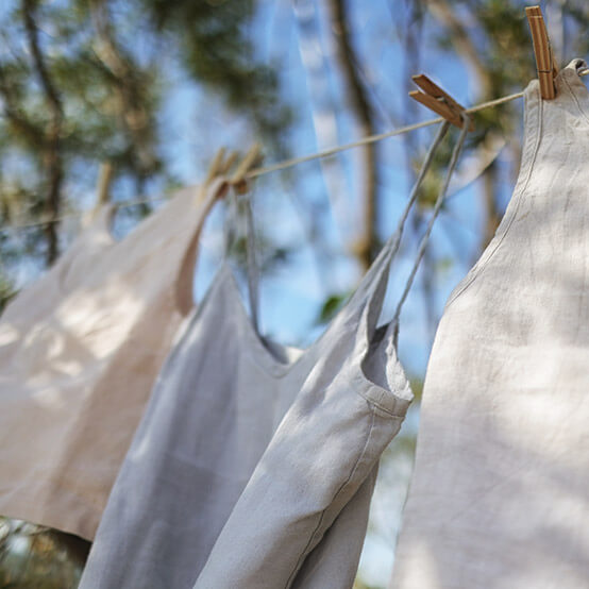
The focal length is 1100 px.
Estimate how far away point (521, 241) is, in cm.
80.8
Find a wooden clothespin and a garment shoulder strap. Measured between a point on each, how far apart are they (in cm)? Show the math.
Wooden clothespin: pixel (542, 52), depth: about 82.3 cm
Garment shoulder strap: pixel (434, 214), depth: about 93.7 cm
Difference across the image: about 13.6 cm
Depth difference = 93.7 - 82.3 = 11.4 cm
Total distance = sqrt(difference across the image^2 + depth difference^2) = sqrt(13.6^2 + 11.4^2) = 17.7 cm
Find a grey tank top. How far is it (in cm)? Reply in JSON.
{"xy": [256, 451], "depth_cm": 97.3}
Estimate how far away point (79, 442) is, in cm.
107.2
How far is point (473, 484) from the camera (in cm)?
74.9
